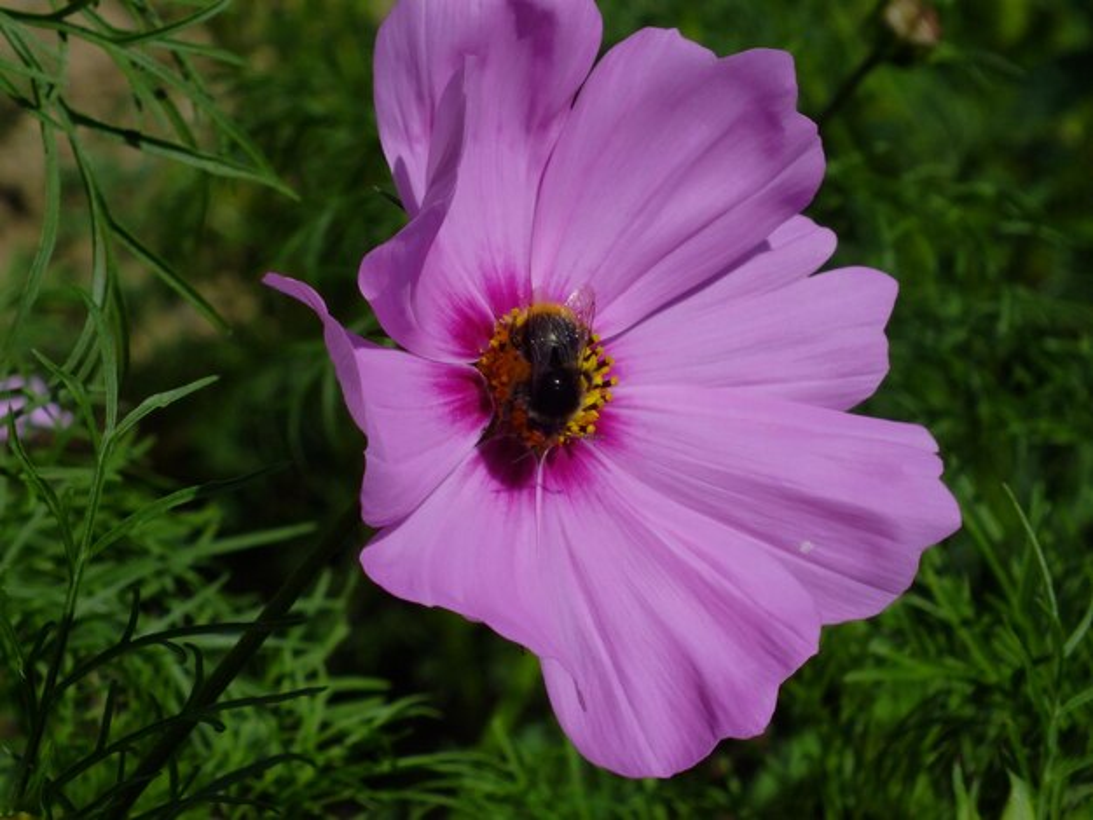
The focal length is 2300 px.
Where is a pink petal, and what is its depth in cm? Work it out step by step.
Position in the image: (793, 485)
Opposite edges: (611, 409), (936, 541)
Size in pixels = sqrt((936 - 611)**2 + (541 - 409)**2) = 351 px
True size ~ 3.4 cm
Distance from the camera = focal length * true size / size in pixels = 2300 * 3.4 / 351 = 22.3 cm
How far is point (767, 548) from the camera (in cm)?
22.5
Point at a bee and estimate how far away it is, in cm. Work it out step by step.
Position in the image: (556, 360)
Opposite edges: (545, 435), (575, 292)
Size in pixels = sqrt((575 - 545)**2 + (435 - 292)**2) = 146 px
True size ~ 1.5 cm
Distance from the camera = focal length * true size / size in pixels = 2300 * 1.5 / 146 = 23.6 cm
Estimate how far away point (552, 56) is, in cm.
22.0
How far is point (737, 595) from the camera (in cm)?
21.6
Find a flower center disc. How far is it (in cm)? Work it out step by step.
Position in the image: (545, 375)
Opposite edges: (533, 304), (559, 444)
Size in pixels = sqrt((559 - 533)**2 + (444 - 304)**2) = 142 px
True size ~ 1.4 cm
Distance from the camera = focal length * true size / size in pixels = 2300 * 1.4 / 142 = 22.7 cm
